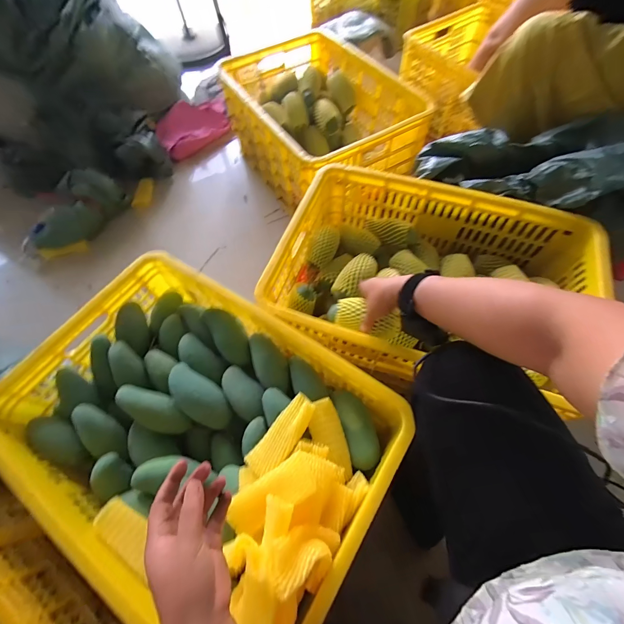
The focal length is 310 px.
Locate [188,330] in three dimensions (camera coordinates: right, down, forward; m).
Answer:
(-0.255, 0.038, 0.632)

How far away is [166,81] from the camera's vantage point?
1.310 metres

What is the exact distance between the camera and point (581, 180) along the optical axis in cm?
64.0

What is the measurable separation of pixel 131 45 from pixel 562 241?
1.583 metres

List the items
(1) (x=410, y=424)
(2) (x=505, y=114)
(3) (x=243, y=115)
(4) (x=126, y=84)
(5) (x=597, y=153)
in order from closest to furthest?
(1) (x=410, y=424), (5) (x=597, y=153), (2) (x=505, y=114), (3) (x=243, y=115), (4) (x=126, y=84)

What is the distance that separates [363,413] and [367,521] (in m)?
0.156

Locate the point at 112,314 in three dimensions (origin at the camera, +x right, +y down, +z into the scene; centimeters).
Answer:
(-39.8, 0.6, 61.2)

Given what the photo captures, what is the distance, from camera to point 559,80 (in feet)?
2.209

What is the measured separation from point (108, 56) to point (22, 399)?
1.245 meters

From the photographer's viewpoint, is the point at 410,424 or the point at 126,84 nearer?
the point at 410,424

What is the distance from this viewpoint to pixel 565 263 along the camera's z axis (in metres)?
0.699

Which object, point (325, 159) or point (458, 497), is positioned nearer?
point (458, 497)

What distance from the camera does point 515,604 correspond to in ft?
0.685

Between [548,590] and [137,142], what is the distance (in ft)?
4.631

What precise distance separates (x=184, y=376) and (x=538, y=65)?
0.999m

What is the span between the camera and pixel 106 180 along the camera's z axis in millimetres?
1064

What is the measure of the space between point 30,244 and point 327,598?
1289mm

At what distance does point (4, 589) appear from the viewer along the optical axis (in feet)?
1.304

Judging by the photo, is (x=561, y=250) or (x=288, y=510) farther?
(x=561, y=250)

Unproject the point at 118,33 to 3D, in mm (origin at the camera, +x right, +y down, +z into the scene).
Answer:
(-705, -1014, 1117)

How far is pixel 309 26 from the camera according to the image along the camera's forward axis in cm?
180.7

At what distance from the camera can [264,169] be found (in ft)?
3.649

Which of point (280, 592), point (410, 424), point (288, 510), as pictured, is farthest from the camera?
point (410, 424)
